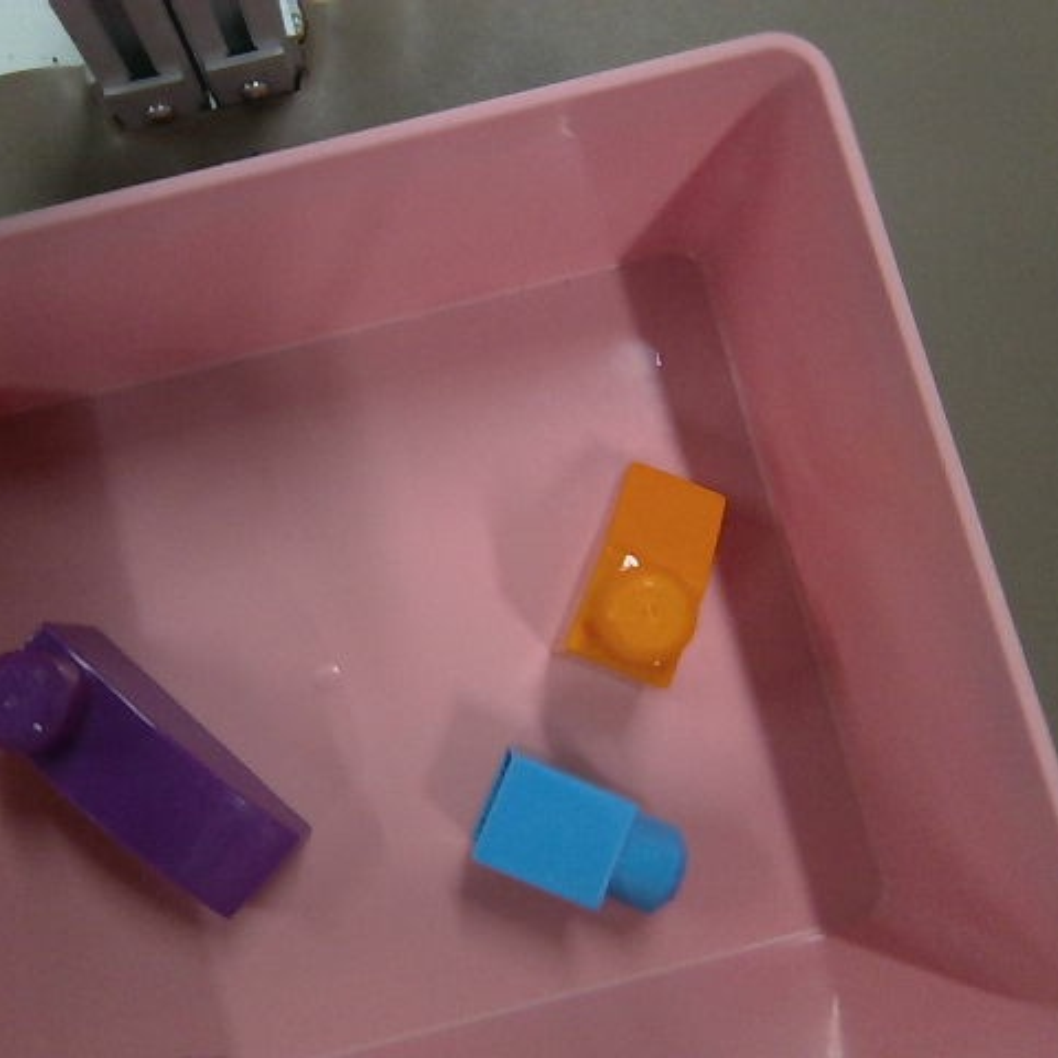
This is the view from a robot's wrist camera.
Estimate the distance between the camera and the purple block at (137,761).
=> 11.2 in.
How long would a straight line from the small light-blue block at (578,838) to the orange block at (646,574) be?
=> 3.0 in.
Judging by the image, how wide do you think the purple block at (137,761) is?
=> 1.6 in.
